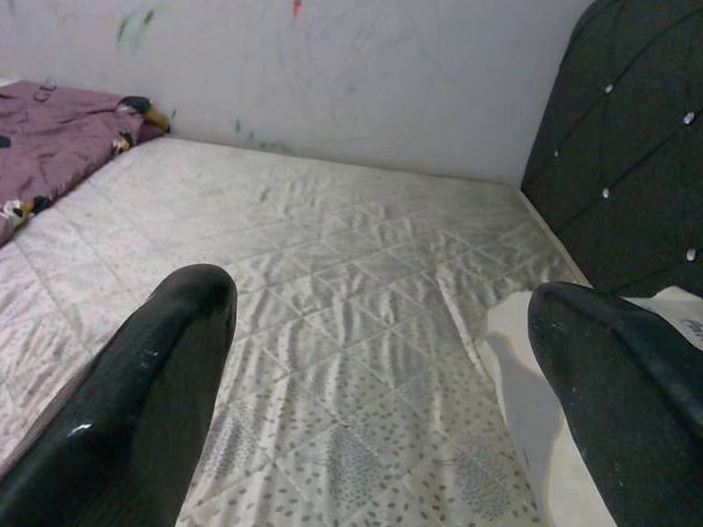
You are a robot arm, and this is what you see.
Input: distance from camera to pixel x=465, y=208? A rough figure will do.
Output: 1.20 m
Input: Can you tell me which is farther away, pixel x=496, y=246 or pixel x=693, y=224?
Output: Pixel x=496, y=246
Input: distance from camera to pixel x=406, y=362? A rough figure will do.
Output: 0.69 m
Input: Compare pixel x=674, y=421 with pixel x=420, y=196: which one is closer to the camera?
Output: Pixel x=674, y=421
